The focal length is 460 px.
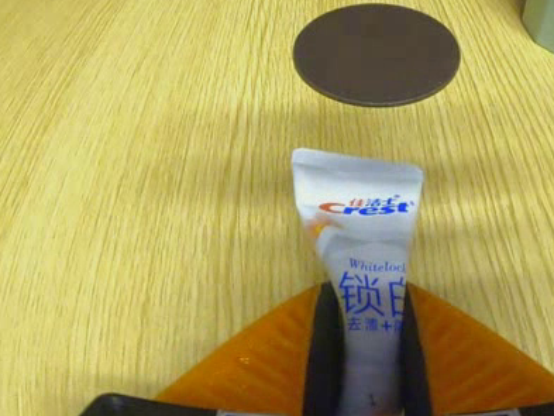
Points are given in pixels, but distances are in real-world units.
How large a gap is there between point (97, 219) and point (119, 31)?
0.145 meters

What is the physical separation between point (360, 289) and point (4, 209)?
17.1 centimetres

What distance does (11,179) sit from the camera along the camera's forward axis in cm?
20.4

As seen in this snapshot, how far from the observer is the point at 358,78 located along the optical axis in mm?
205

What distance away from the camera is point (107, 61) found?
0.238m

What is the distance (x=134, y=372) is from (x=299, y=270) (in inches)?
3.06

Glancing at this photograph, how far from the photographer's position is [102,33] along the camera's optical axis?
0.255m

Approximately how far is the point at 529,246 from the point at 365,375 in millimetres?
88

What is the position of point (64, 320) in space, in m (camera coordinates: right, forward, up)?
(-0.087, 0.166, -0.056)

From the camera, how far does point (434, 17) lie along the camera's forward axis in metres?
0.224

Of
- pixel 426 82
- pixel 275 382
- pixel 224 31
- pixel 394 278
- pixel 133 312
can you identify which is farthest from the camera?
pixel 224 31

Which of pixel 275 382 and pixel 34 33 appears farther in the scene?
pixel 34 33

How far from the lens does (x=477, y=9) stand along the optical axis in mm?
223

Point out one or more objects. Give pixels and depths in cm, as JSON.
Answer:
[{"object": "coaster", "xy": [377, 55], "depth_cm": 21.1}]

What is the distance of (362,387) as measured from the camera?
11.2 centimetres

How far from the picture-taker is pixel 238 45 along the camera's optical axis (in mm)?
230

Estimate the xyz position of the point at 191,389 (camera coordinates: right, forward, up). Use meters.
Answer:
(-0.022, 0.099, -0.050)

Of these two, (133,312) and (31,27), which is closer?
(133,312)
